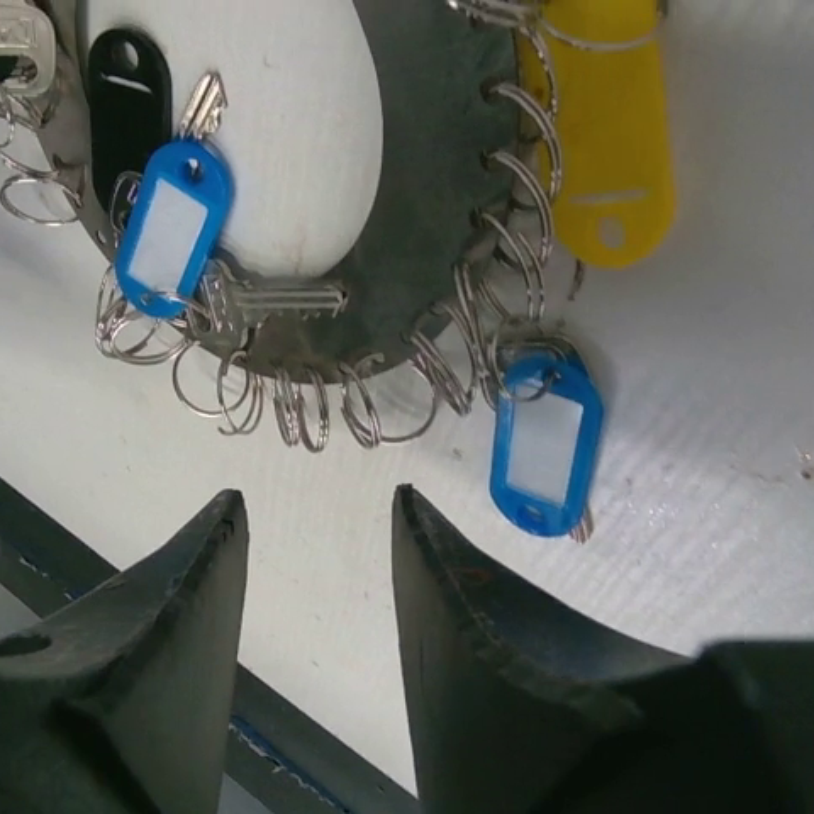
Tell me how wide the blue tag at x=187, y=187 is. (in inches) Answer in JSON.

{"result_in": 0.9}

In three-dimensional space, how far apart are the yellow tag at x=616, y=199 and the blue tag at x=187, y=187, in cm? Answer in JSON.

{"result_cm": 9.9}

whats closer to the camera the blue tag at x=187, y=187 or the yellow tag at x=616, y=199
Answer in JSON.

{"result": "yellow tag"}

